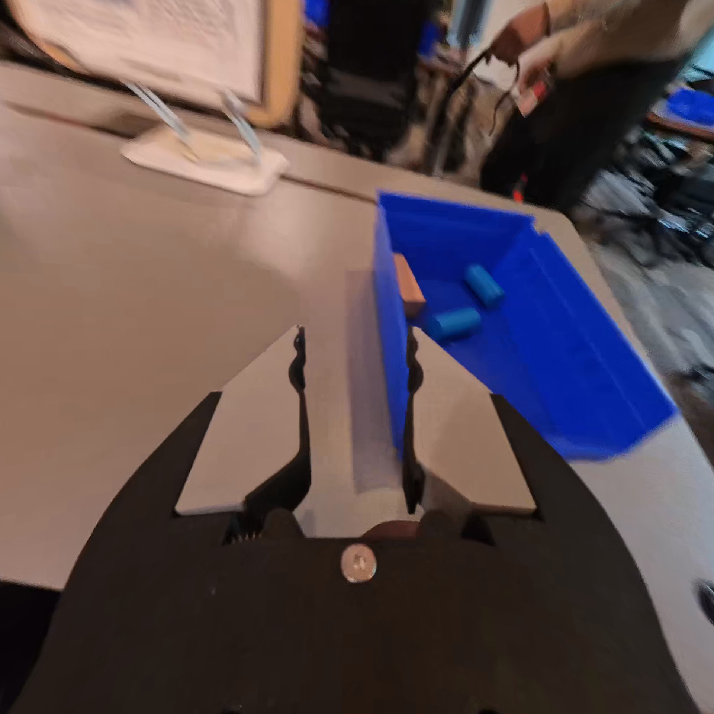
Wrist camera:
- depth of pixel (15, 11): 36 centimeters
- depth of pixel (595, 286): 52 centimeters
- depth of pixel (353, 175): 60 centimeters
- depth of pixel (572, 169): 112 centimeters
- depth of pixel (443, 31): 228 centimeters
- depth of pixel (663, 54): 86 centimeters
